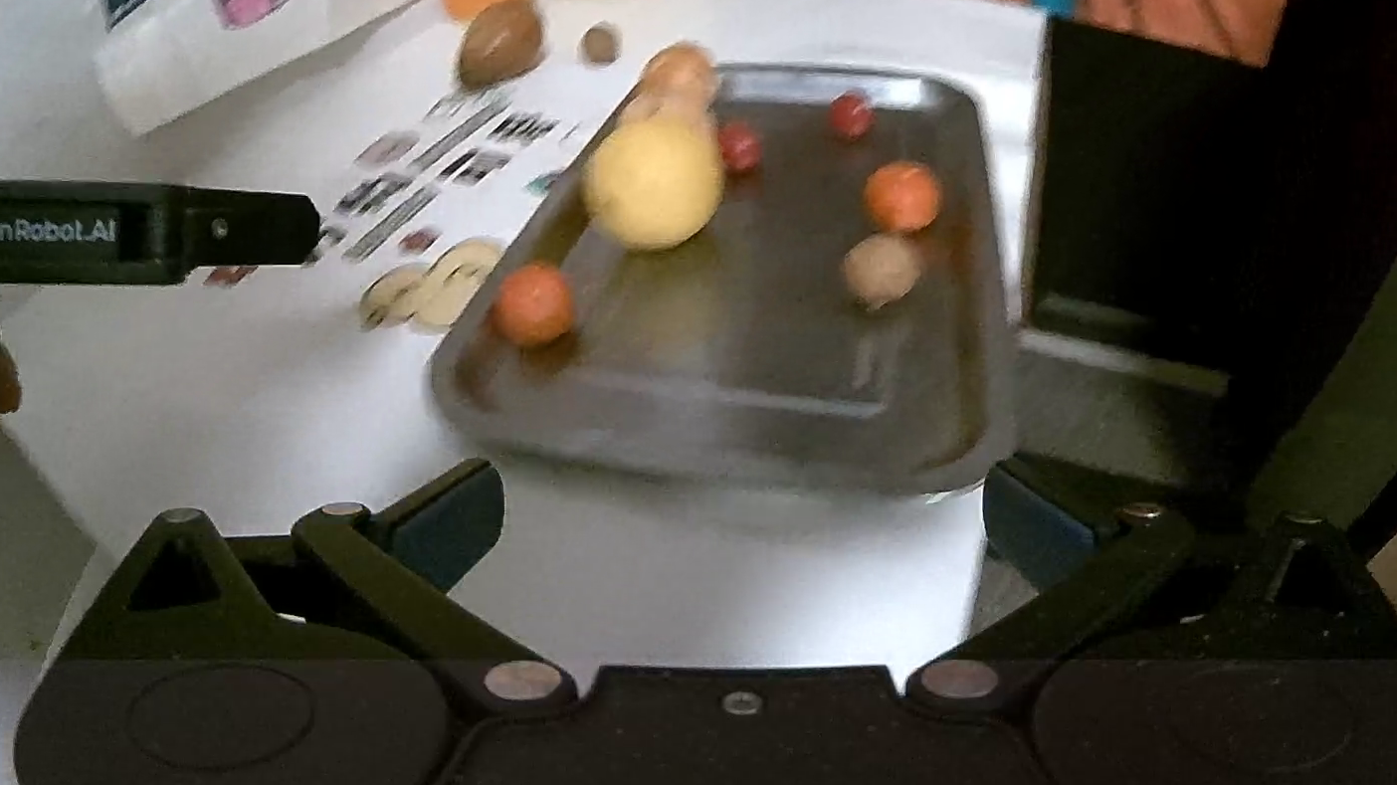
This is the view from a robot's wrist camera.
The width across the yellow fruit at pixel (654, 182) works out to 5.9 cm.
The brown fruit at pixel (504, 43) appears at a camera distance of 46.1 cm.
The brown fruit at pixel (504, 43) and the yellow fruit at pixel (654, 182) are 23.8 cm apart.
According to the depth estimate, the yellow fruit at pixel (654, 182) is 29.7 cm from the camera.
